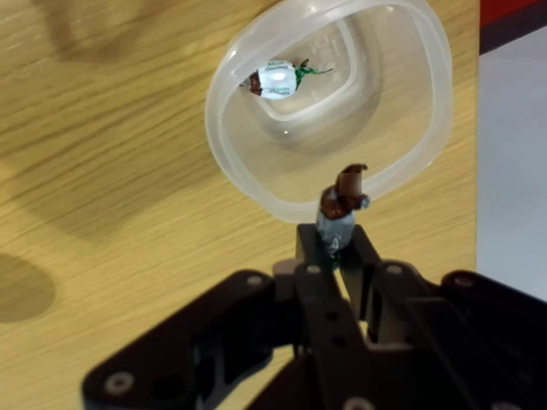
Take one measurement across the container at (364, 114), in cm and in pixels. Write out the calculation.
Physical span ~ 12.6 cm
Edges: (205, 111), (451, 111)
Span in pixels = 451 - 205 = 246 px
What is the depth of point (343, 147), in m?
0.311
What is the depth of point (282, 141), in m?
0.296
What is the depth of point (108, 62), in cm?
23.5
